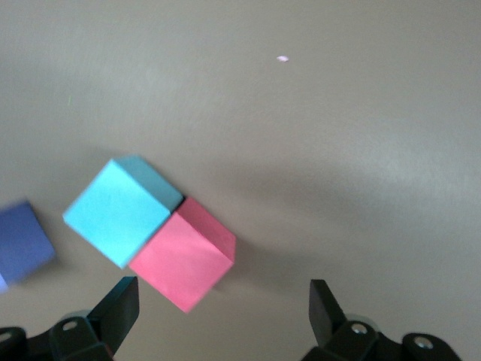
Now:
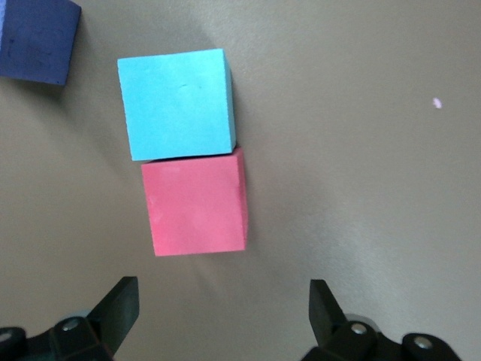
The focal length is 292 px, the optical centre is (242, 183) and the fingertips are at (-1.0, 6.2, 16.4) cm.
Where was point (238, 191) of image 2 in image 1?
[196, 231]
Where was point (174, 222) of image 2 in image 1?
[177, 283]
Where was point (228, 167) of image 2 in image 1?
[177, 223]
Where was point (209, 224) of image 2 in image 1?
[198, 266]
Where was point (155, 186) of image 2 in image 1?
[147, 272]
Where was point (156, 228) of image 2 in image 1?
[171, 295]
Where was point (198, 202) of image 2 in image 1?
[180, 258]
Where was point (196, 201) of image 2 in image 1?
[178, 258]
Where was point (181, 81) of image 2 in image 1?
[106, 198]
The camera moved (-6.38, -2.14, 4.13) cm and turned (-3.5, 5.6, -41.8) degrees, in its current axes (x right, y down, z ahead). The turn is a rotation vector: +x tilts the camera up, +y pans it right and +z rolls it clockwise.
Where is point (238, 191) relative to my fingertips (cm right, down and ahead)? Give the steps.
In image 1: (196, 231)
Lens distortion: small
Without the rotation = (196, 231) rotated by (3.5, -5.6, 41.8) degrees = (154, 162)
Shift in x = 154 - 238 = -84 px
Pixels from centre = 154 - 242 = -88 px
Depth = (focal length · move right - pixels from centre · move ahead) / shift = (292 · (-6.38) - (-88) · 4.13) / (-84) = (-1862.96 - (-363.44)) / (-84) = -1499.52 / (-84) = 17.9 cm
Right of the camera = (x - centre x) · depth / focal length = (238 - 242) · 17.9 / 292 = -0.2 cm
Down from the camera = (y - centre y) · depth / focal length = (191 - 183) · 17.9 / 292 = 0.5 cm
From the fingertips = (right, down, depth) - fingertips = (-0.2, 0.5, 17.9) - (-1.0, 6.2, 16.4) = (0.8, -5.7, 1.5) cm
Between the fingers? no
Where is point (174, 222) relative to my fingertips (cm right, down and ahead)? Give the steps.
In image 1: (177, 283)
Lens distortion: small
Without the rotation = (177, 283) rotated by (3.5, -5.6, 41.8) degrees = (104, 188)
Shift in x = 104 - 174 = -70 px
Pixels from centre = 104 - 242 = -138 px
Depth = (focal length · move right - pixels from centre · move ahead) / shift = (292 · (-6.38) - (-138) · 4.13) / (-70) = (-1862.96 - (-569.94)) / (-70) = -1293.02 / (-70) = 18.5 cm
Right of the camera = (x - centre x) · depth / focal length = (174 - 242) · 18.5 / 292 = -4.3 cm
Down from the camera = (y - centre y) · depth / focal length = (222 - 183) · 18.5 / 292 = 2.5 cm
From the fingertips = (right, down, depth) - fingertips = (-4.3, 2.5, 18.5) - (-1.0, 6.2, 16.4) = (-3.3, -3.7, 2.1) cm
Between the fingers? no
